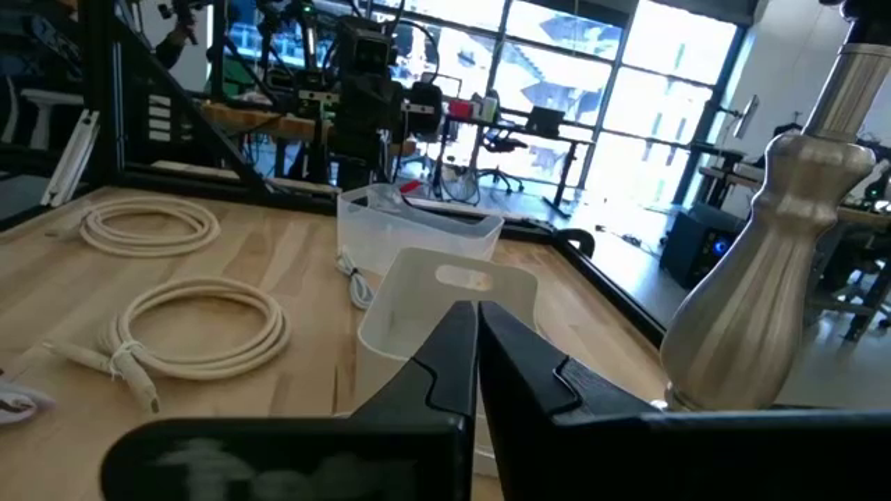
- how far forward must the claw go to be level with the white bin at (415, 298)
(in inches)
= 11.9
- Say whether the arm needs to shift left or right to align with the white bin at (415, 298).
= left
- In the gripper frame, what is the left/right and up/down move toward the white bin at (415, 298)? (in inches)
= left: 1.5, then down: 5.7
